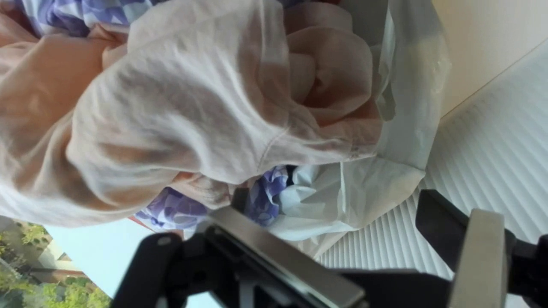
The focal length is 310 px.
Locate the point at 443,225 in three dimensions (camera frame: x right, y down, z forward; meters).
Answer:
(0.074, 0.031, 0.138)

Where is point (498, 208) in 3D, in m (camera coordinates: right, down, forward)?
(0.125, 0.029, 0.175)

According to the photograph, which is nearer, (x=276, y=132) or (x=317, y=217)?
(x=276, y=132)

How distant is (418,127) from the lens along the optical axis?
0.211 meters

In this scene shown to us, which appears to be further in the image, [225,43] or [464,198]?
[464,198]

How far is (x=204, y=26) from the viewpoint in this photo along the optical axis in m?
0.130

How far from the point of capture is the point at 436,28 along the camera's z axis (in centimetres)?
19.6

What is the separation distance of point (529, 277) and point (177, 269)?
123mm

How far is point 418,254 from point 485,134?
9.5 cm

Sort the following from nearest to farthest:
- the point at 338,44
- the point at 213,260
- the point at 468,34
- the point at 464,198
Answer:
the point at 213,260 < the point at 338,44 < the point at 464,198 < the point at 468,34

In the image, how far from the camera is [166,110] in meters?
0.142

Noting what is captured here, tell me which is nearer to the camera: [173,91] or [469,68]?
[173,91]

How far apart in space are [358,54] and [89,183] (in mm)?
152

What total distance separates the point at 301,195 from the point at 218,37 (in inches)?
4.46

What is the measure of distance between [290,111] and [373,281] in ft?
0.264

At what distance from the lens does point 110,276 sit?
0.503m

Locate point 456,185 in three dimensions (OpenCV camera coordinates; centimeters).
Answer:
(12.0, 2.0, 20.9)

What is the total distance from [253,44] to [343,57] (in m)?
0.055

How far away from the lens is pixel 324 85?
0.168 metres

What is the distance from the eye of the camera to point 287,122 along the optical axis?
0.142 m

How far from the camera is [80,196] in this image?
0.161 m

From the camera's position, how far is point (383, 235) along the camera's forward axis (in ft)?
0.785

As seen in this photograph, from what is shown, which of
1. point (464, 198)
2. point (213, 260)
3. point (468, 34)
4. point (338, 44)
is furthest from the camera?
point (468, 34)
